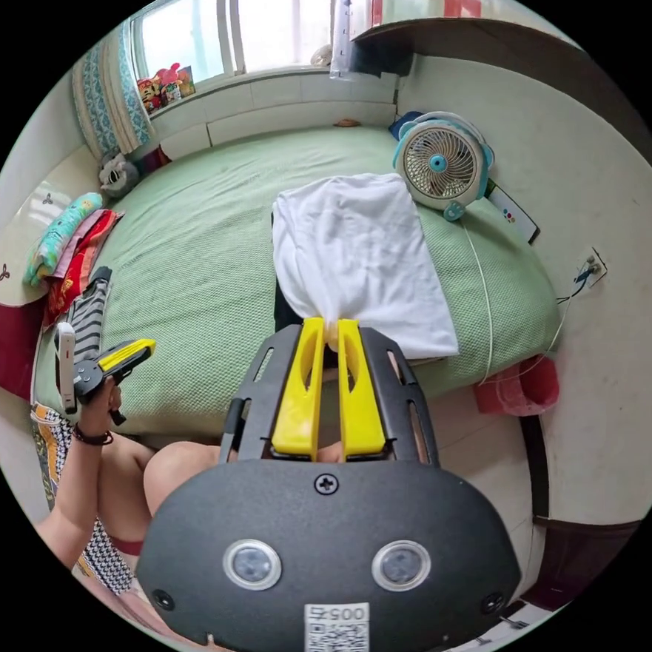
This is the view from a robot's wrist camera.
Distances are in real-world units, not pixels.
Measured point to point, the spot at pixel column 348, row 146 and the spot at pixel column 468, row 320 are 809mm apart.
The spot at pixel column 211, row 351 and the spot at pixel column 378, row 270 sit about 324mm from each other.
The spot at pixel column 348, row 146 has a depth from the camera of 662mm.
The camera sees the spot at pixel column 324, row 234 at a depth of 291mm.
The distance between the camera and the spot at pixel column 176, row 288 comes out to 420mm.
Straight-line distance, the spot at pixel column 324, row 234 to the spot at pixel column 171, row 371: 381mm.
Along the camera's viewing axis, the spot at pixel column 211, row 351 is 354mm out.
